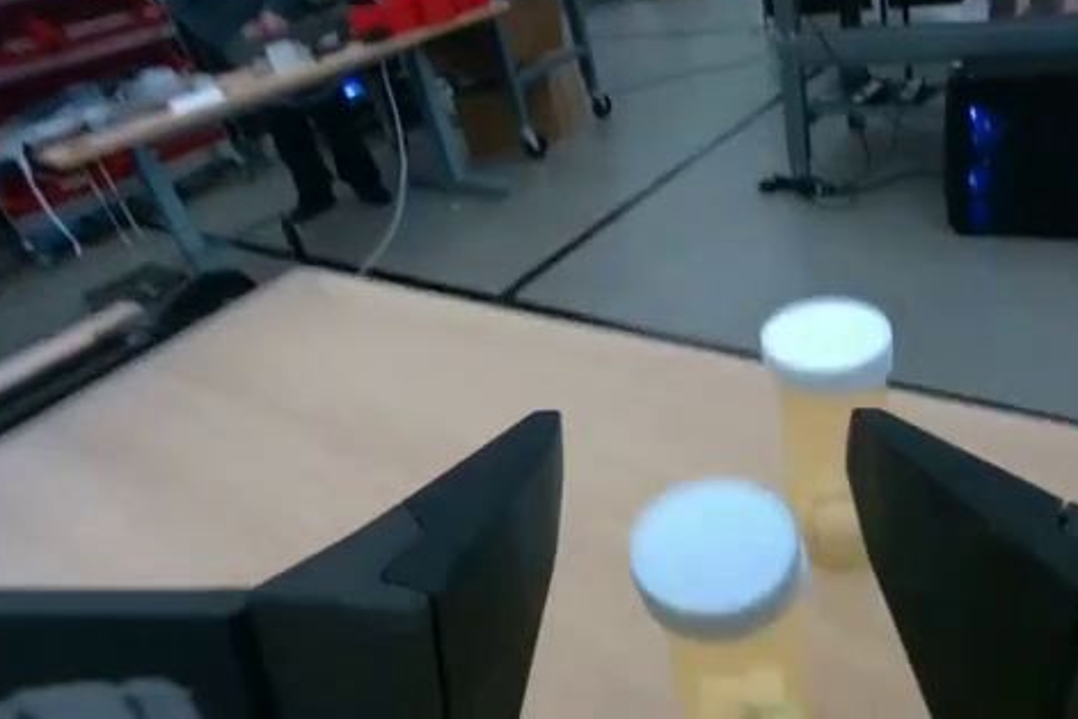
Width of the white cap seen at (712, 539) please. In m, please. 0.026 meters
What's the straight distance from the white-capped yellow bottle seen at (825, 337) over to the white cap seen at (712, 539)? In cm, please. 5.4 centimeters
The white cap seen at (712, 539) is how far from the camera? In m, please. 0.118 meters
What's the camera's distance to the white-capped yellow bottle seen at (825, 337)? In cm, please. 15.3 centimeters
